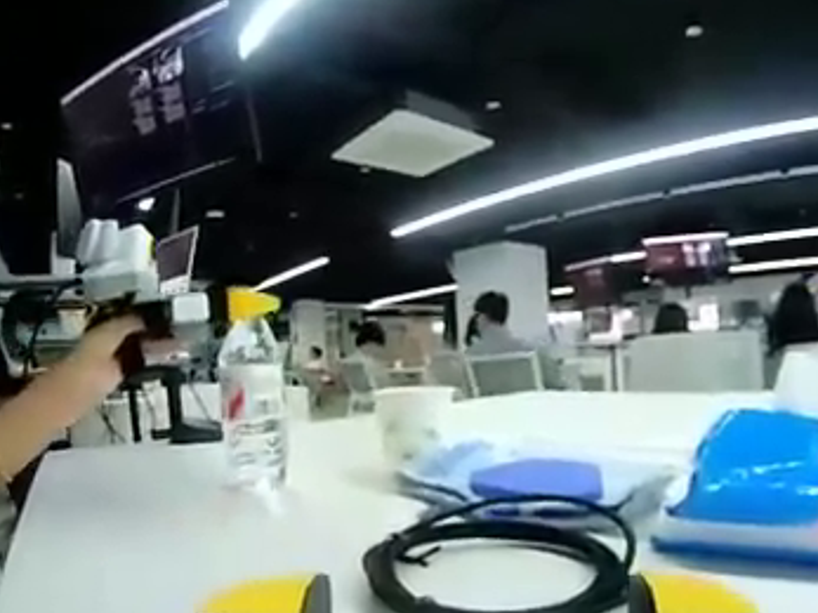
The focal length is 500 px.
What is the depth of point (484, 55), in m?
3.054
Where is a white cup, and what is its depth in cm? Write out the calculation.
Position in the image: (411, 413)
Edges: (414, 387), (414, 456)
Span in the image = 456 - 387 = 69 px
True span ≈ 6.1 cm
Distance from the camera = focal length * true span / span in the image = 500 * 6.1 / 69 = 44.2 cm
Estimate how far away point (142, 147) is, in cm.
87.0
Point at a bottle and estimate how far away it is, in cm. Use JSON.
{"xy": [253, 401], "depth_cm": 42.1}
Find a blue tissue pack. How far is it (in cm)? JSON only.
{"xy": [783, 489], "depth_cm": 20.6}
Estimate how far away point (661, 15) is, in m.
2.508
